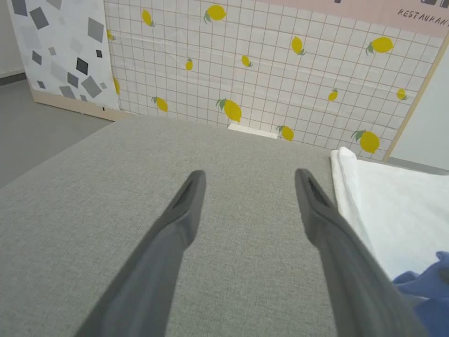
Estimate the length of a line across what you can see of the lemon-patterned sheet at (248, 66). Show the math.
Physical size ≈ 124.9 cm
Edges: (109, 40), (414, 98)
Apparent size = √((414 − 109)² + (98 − 40)²) = 310 px
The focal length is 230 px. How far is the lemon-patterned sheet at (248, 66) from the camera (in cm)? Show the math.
Distance from the camera = focal length × physical size ÷ apparent size = 230 × 124.9 ÷ 310 = 92.7 cm
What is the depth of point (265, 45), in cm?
84.7
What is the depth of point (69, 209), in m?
0.273
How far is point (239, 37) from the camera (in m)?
0.851
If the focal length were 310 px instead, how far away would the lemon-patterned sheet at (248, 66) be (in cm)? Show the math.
Distance from the camera = focal length × physical size ÷ apparent size = 310 × 124.9 ÷ 310 = 124.9 cm
